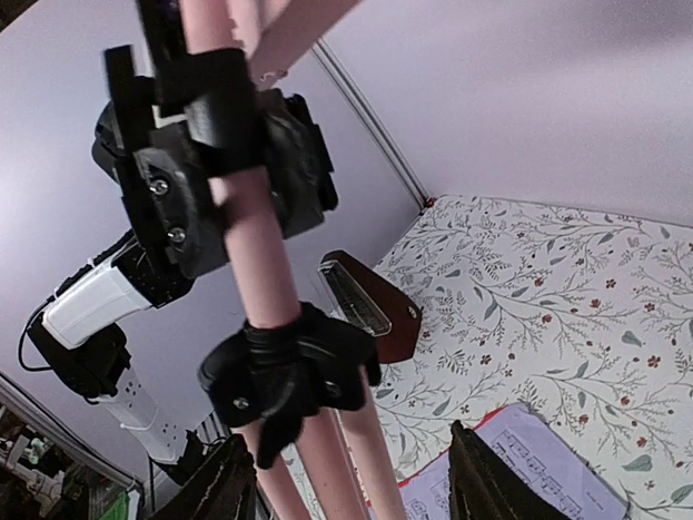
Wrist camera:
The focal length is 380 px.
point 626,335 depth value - 38.1cm
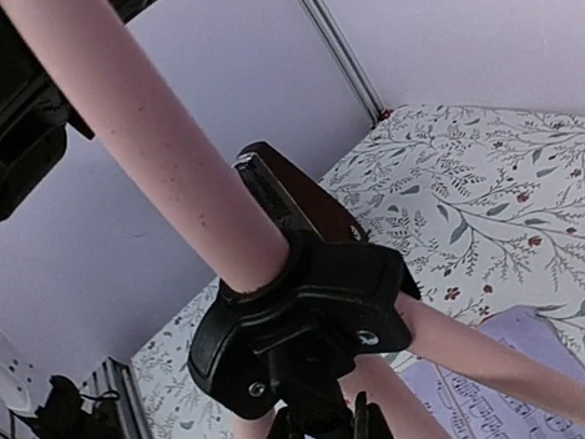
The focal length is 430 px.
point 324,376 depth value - 9.5cm
